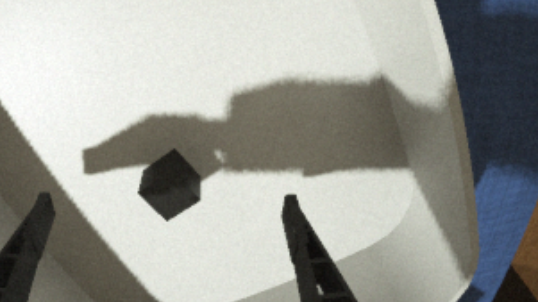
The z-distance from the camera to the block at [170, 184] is 0.164 metres.
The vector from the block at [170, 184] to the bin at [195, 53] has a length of 0.055 metres.
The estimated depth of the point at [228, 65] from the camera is 0.163 metres.
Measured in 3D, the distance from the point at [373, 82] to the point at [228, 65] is 0.065 metres.
